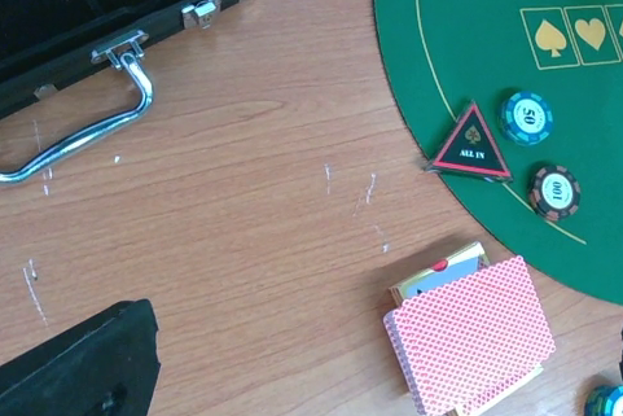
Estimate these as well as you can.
width of the red-backed card deck at x=470, y=336 in scene	97 millimetres.
